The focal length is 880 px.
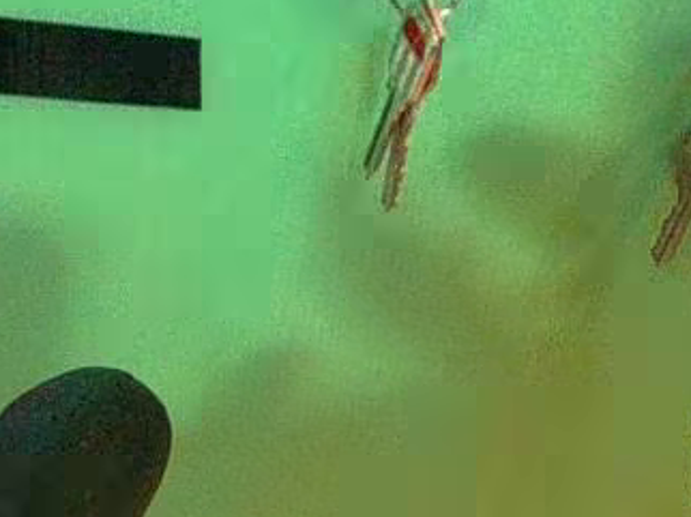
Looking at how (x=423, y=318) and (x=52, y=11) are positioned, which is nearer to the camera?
(x=52, y=11)

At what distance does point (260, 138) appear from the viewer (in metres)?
0.23

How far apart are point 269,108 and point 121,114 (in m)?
0.04

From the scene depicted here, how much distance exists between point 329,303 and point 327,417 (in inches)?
1.54

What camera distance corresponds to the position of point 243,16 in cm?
21.7

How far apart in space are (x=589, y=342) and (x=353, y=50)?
0.400 ft

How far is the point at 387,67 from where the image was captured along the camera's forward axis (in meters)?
0.23

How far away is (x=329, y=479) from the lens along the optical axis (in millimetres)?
278

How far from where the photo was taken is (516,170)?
0.25m

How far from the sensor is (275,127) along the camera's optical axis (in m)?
0.23

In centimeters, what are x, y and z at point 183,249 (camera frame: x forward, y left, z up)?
(23.7, 4.3, 0.2)

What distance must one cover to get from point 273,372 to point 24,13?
0.12 meters

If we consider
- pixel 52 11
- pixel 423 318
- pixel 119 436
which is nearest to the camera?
pixel 119 436

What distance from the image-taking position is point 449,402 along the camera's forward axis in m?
0.28

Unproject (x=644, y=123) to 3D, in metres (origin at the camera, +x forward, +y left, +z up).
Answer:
(0.252, -0.085, 0.038)

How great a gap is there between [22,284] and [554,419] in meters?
0.17

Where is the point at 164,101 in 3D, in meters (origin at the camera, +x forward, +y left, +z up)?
(0.220, 0.044, 0.038)

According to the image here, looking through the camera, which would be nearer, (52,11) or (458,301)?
(52,11)

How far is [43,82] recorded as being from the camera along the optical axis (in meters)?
0.21

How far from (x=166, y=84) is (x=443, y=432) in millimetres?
139

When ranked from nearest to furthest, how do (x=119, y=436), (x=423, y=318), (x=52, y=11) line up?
(x=119, y=436) → (x=52, y=11) → (x=423, y=318)

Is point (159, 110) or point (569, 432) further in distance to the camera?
point (569, 432)

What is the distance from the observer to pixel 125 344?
24.4cm
